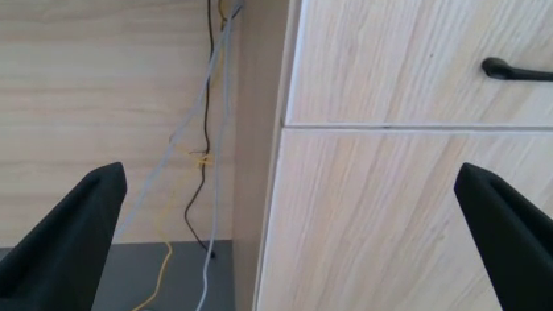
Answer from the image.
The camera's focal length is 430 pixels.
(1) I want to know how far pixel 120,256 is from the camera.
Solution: 48.1 in.
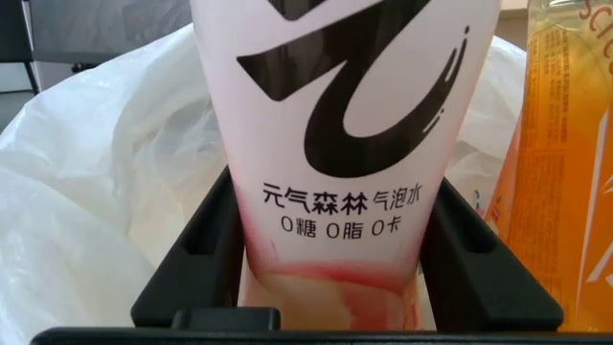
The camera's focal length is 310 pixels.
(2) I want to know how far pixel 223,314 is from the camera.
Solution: 2.4 in.
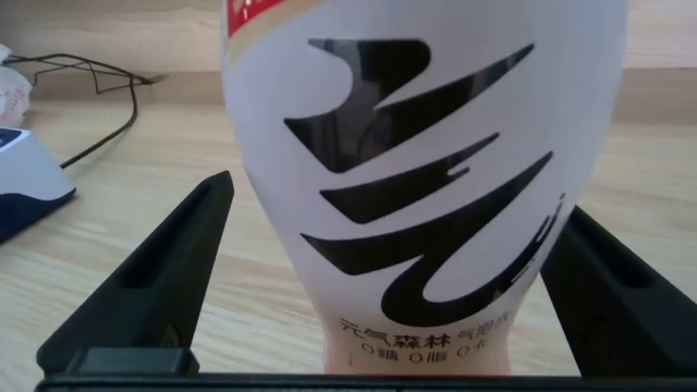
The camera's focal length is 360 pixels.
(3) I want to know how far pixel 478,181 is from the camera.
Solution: 2.2 in.
